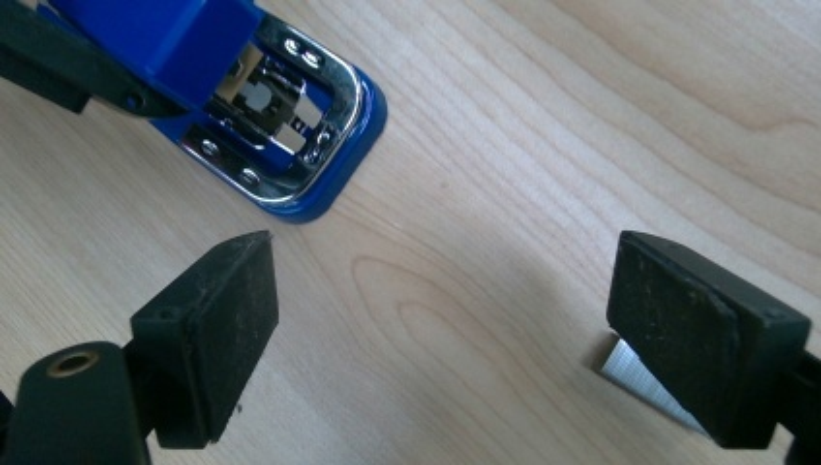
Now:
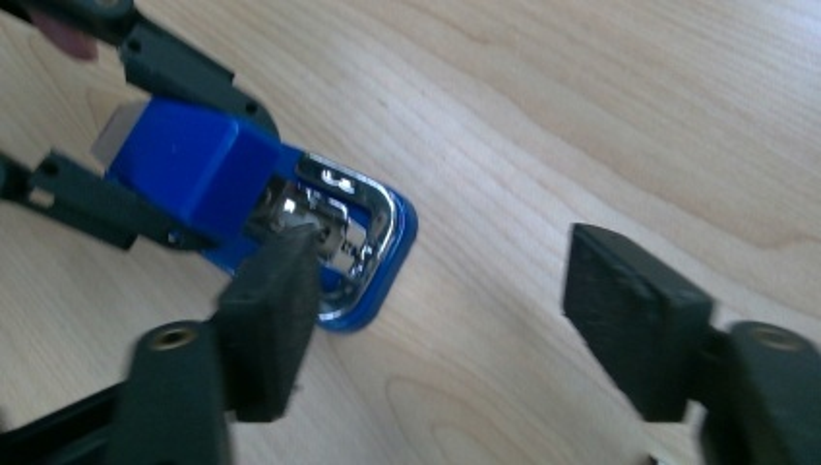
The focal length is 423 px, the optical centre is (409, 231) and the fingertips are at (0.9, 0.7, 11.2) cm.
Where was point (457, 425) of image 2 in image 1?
[425, 304]
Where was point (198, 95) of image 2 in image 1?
out of view
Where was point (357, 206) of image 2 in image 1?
[318, 82]
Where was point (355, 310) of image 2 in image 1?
[310, 196]
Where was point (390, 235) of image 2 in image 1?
[352, 122]
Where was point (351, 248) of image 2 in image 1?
[304, 129]
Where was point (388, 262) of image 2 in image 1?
[348, 150]
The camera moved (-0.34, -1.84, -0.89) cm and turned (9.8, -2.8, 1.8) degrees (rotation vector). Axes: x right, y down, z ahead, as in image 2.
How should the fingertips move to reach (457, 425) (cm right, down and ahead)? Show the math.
Same point in image 1: (425, 304)
Lens distortion: small
Corrected for the turn = (425, 304) rotated by (-9.8, 2.8, -1.8) degrees = (451, 381)
Disparity in y = 381 - 425 = -44 px
Pixels from centre = 381 - 231 = 150 px
Depth = (focal length × move down - pixels from centre × move ahead) / disparity = (423 × (-1.84) - 150 × (-0.89)) / (-44) = (-778.32 - (-133.5)) / (-44) = -644.82 / (-44) = 14.7 cm
Right of the camera = (x - centre x) × depth / focal length = (457 - 409) × 14.7 / 423 = 1.7 cm
Down from the camera = (y - centre y) × depth / focal length = (425 - 231) × 14.7 / 423 = 6.7 cm
From the fingertips = (right, down, depth) - fingertips = (1.7, 6.7, 14.7) - (0.9, 0.7, 11.2) = (0.8, 6.0, 3.5) cm
Is that point where the fingertips would close? no
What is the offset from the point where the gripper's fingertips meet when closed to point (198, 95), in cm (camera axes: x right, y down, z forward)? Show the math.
Same point in image 1: out of view, so can't triangulate
Depth ≈ 9.8 cm
Right of the camera = (x - centre x) × depth / focal length = (198 - 409) × 9.8 / 423 = -4.9 cm
Down from the camera = (y - centre y) × depth / focal length = (95 - 231) × 9.8 / 423 = -3.2 cm
From the fingertips = (right, down, depth) - fingertips = (-4.9, -3.2, 9.8) - (0.9, 0.7, 11.2) = (-5.8, -3.9, -1.4) cm
Is that point where the fingertips would close? no
